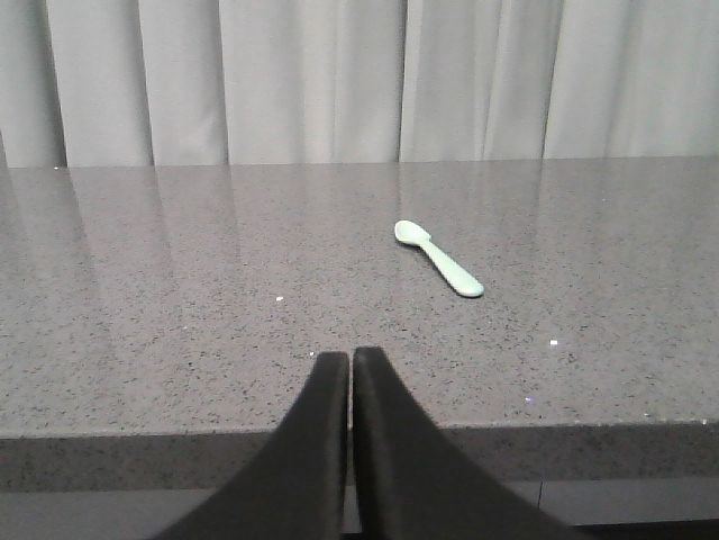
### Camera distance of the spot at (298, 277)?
Approximately 47.8 centimeters.

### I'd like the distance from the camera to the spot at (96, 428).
Approximately 30.0 centimeters.

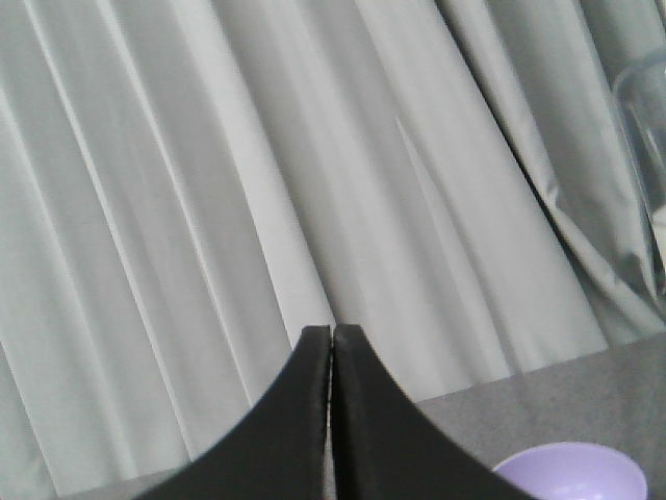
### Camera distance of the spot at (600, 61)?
Approximately 77.4 centimeters.

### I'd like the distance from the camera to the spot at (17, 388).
Approximately 94.8 centimeters.

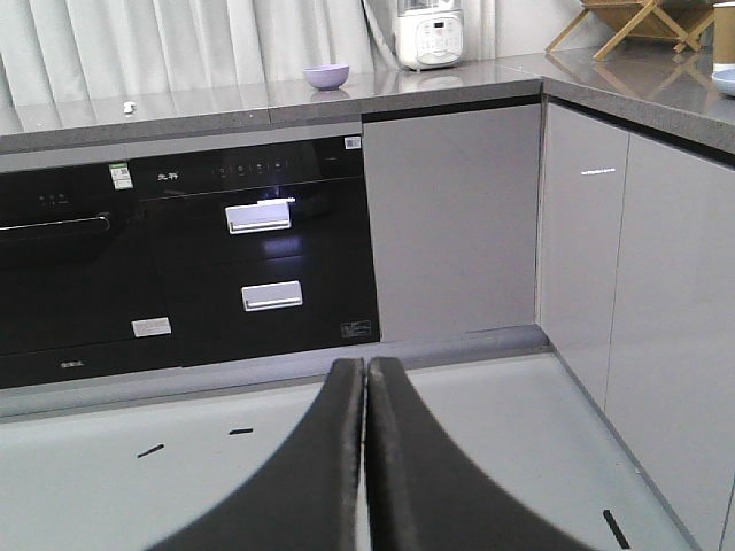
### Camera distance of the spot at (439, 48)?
Approximately 177.5 centimeters.

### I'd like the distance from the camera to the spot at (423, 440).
Approximately 8.5 centimeters.

